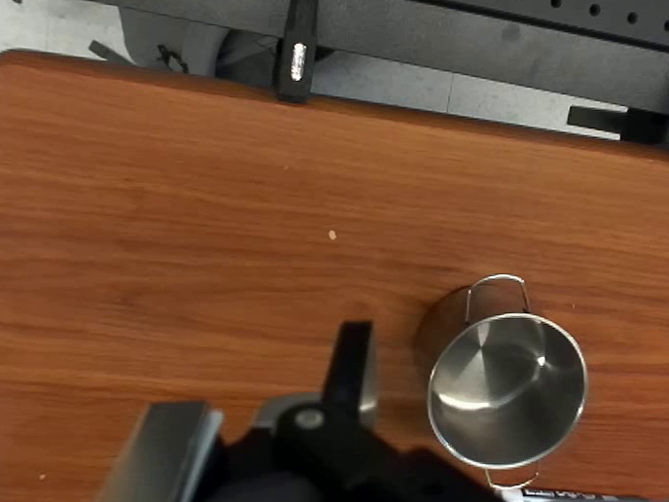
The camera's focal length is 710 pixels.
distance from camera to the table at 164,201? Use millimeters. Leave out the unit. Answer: 437
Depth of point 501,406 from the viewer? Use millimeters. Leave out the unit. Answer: 473
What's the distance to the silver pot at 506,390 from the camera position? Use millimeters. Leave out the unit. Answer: 471
